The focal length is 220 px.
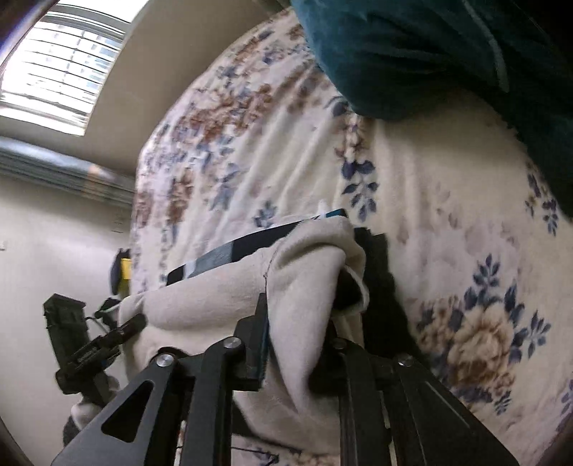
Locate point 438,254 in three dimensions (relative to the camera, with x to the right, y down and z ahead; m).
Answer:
(0.176, 0.015, 0.212)

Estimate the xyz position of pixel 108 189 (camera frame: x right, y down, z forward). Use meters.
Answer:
(-1.423, -0.421, 1.298)

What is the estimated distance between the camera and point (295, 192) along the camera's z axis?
343mm

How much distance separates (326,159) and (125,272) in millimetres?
1598

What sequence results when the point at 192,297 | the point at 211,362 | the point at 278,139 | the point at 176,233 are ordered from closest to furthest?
the point at 211,362 < the point at 192,297 < the point at 278,139 < the point at 176,233

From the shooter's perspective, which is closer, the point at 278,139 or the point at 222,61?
the point at 278,139

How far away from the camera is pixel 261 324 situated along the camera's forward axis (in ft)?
0.31

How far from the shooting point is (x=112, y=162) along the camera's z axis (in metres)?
1.18

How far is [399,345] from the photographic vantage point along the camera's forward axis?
21.3 centimetres

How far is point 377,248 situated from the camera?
25.8cm

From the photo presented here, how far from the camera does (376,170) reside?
0.894 feet

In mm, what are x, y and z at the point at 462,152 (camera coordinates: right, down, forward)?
(234, -119, 206)

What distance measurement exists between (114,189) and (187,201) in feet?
4.60

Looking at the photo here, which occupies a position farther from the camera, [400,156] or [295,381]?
[400,156]

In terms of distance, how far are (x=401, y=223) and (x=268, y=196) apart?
22.2 cm

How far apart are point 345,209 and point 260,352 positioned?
0.25 meters

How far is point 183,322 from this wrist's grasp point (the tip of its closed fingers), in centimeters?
9.9

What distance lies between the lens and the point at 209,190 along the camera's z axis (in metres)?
0.49

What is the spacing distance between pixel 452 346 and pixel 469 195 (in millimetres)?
185

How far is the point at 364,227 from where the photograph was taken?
10.68 inches

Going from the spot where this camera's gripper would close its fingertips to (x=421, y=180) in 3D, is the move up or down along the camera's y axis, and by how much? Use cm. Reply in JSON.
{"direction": "up", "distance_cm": 11.6}

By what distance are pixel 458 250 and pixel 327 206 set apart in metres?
0.19

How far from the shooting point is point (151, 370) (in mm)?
57

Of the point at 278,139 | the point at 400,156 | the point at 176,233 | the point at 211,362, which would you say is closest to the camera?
the point at 211,362

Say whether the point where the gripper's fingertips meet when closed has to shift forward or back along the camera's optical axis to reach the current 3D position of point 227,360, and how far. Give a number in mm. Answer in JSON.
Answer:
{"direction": "back", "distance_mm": 58}

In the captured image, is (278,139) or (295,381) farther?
(278,139)

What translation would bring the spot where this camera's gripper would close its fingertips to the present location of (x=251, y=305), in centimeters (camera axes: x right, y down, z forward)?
(-2.4, 0.5, 1.1)
